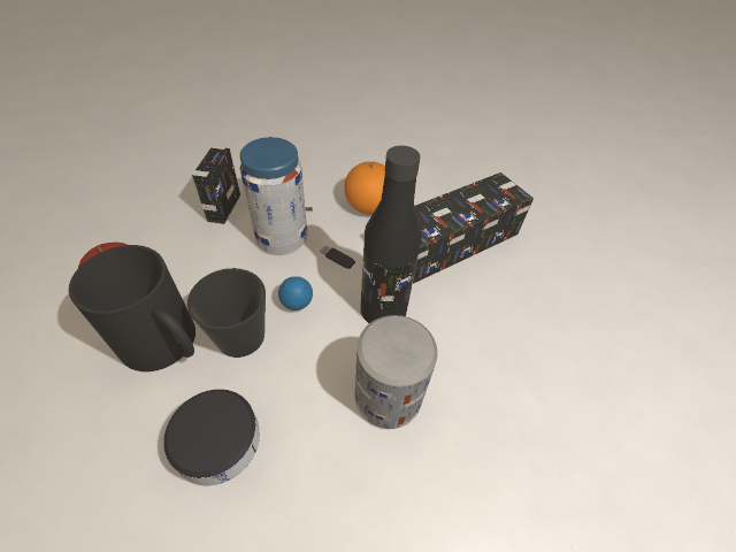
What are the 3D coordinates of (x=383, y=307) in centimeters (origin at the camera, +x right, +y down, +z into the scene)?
(1.8, 3.7, 49.5)

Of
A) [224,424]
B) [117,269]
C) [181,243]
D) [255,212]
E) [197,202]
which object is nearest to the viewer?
[224,424]

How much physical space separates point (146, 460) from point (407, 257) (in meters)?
0.33

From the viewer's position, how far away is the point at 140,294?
19.66 inches

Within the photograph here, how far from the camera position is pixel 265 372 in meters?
0.48

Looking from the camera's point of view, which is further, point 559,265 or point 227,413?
point 559,265

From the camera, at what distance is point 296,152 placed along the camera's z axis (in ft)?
1.68

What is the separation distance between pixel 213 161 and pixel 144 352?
10.94 inches

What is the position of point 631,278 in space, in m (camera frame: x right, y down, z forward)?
(0.374, 0.004, 0.601)

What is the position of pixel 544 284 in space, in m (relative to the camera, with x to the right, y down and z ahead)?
(0.244, 0.012, 0.586)

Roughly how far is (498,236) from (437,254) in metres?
0.12

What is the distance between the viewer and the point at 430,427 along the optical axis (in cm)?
45.2

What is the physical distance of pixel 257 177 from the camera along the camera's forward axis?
19.69 inches

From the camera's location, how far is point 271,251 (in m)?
0.59

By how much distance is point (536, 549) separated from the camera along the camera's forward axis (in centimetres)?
38.5

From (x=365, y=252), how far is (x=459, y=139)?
46.1 centimetres

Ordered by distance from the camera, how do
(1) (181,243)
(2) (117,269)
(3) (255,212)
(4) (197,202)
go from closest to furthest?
(2) (117,269) → (3) (255,212) → (1) (181,243) → (4) (197,202)

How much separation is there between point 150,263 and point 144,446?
0.618ft

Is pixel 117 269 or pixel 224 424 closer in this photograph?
pixel 224 424

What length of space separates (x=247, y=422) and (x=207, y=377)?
9.5 centimetres

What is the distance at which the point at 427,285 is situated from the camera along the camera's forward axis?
576 mm

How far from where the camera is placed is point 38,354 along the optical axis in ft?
1.59

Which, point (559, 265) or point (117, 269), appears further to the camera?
point (559, 265)
